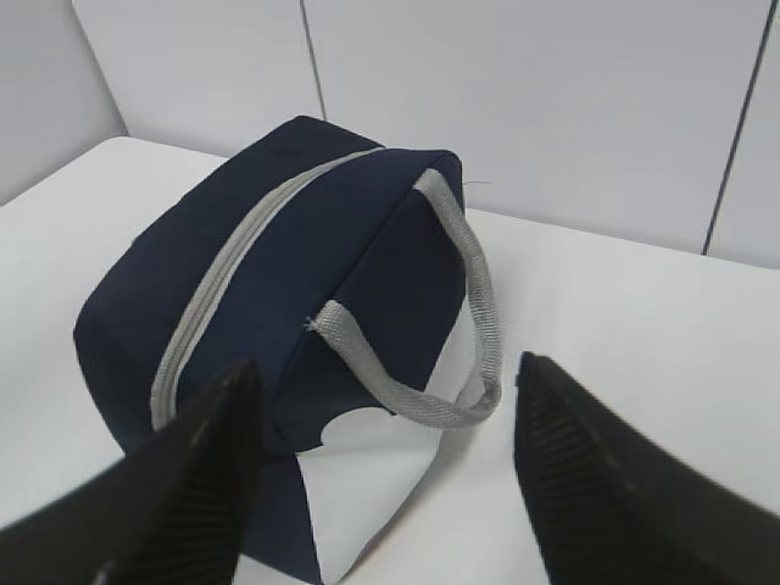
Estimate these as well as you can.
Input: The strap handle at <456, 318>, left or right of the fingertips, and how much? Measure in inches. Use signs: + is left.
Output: -1.7
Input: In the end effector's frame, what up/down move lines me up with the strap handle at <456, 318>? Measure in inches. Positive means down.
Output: 3.9
